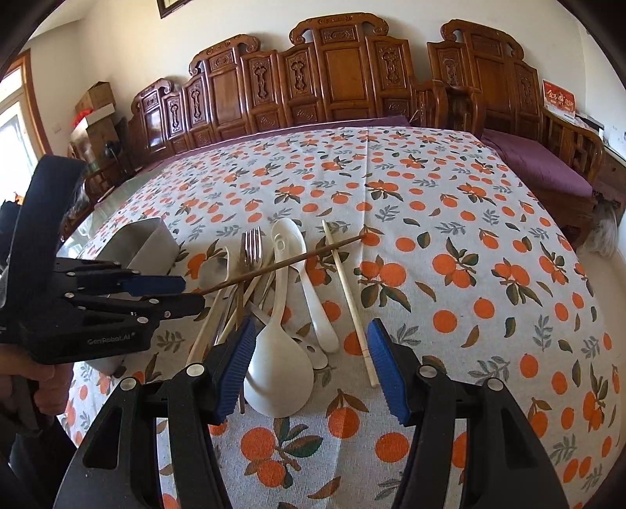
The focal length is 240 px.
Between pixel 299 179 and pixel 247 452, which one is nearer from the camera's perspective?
pixel 247 452

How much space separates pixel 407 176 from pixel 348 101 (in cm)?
98.9

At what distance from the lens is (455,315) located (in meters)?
0.168

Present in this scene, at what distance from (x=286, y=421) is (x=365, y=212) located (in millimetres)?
239

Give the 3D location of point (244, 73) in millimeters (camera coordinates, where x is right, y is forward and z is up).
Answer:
(-391, 1034, 1107)

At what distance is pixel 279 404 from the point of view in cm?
13.6

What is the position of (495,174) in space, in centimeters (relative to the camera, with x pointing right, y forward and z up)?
(33.1, 31.6, 16.2)

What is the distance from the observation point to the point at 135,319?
0.104 metres

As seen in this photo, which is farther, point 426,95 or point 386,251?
point 426,95

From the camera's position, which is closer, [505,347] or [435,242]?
[505,347]

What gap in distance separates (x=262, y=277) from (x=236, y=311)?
4.9cm

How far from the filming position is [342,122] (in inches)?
40.65

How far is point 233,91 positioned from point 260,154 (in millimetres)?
1027

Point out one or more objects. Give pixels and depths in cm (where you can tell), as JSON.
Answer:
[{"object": "purple-cushioned bench", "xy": [539, 168]}, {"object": "pale chopstick", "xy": [348, 290], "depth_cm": 20.3}, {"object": "large white spoon", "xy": [274, 372], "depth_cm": 14.3}]

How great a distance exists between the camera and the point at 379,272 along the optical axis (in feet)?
0.706

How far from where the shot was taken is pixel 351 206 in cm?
29.9

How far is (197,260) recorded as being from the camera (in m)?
0.278

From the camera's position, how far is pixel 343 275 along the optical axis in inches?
8.53
